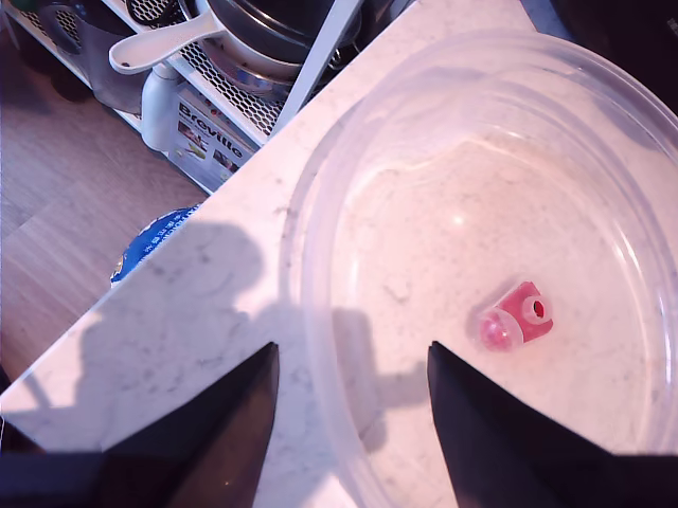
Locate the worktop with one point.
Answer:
[202,318]

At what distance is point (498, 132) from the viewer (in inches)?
11.97

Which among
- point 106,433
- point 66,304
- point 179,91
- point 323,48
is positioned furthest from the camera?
point 66,304

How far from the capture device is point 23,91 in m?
1.069

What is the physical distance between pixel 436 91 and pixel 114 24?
673mm

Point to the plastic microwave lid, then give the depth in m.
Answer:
[466, 275], 0.268 m

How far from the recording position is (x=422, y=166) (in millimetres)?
275

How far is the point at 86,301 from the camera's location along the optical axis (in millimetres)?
1029

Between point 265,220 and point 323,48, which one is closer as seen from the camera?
point 265,220

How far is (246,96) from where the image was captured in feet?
2.345

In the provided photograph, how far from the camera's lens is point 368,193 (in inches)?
10.12

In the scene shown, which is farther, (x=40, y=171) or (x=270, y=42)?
(x=40, y=171)

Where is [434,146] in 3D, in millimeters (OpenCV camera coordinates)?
(52, -63, 282)

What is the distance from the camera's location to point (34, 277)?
100.3cm

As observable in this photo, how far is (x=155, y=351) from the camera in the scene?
0.200 metres

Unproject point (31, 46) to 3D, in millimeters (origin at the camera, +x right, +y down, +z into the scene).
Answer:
(-711, -473, 1091)

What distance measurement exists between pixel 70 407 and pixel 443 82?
25.8cm

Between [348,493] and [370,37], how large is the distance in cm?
58.3

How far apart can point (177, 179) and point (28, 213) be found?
0.314m
